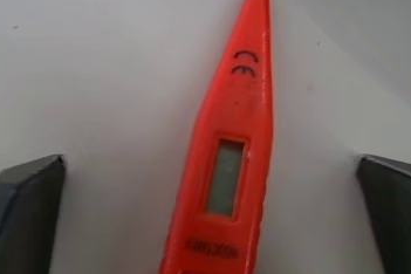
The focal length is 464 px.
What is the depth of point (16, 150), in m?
0.10
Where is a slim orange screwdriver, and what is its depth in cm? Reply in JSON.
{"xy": [225, 205], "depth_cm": 8.8}
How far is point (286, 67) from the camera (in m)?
0.11
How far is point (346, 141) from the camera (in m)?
0.10
